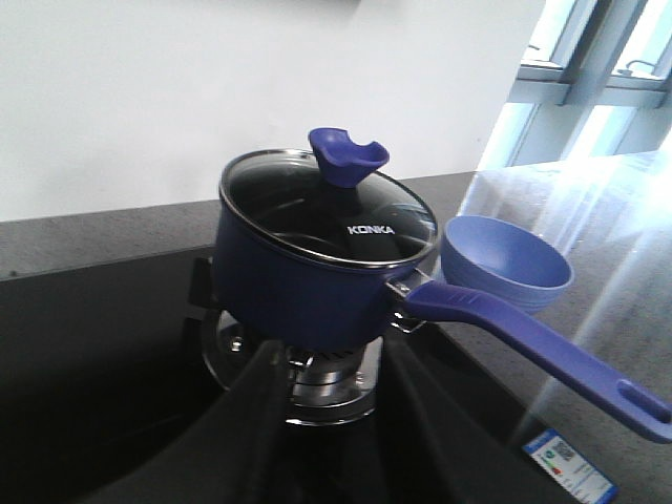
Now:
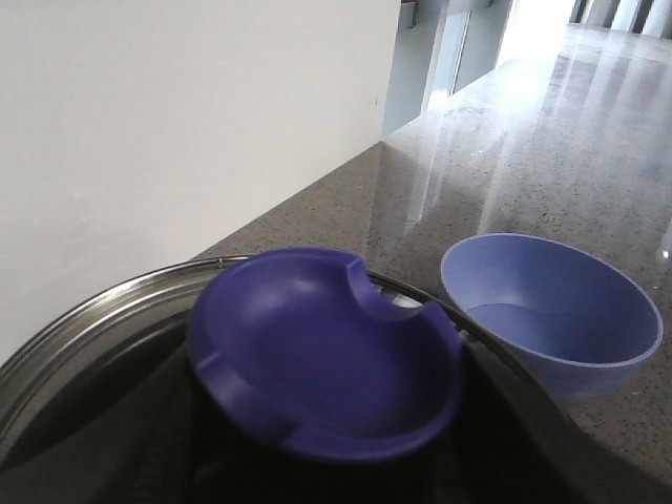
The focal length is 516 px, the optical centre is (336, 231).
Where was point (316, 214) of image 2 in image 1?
hidden
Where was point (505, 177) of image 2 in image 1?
[559, 221]
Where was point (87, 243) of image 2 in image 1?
[264, 149]
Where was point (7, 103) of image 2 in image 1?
[257, 64]
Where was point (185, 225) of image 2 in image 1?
hidden
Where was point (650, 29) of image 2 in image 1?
out of view
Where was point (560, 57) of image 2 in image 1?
out of view
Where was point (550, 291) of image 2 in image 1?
[527, 273]
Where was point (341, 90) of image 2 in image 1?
[448, 120]
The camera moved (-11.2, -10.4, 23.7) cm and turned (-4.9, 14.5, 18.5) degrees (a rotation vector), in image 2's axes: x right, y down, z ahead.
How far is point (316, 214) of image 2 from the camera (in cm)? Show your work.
Match in image 1: hidden, so can't triangulate
Depth by eye ≈ 55.4 cm
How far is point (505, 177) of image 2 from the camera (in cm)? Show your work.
Match in image 1: (559, 221)
Lens distortion: small
Corrected for the turn = (559, 221) rotated by (4.9, -14.5, -18.5) degrees = (400, 133)
Shift in x = 400 - 505 = -105 px
Pixels from centre = 400 - 336 = 64 px
Depth = (focal length * move right - pixels from centre * move ahead) / shift = (516 * (-11.2) - 64 * 23.7) / (-105) = (-5779.2 - 1516.8) / (-105) = -7296 / (-105) = 69.5 cm
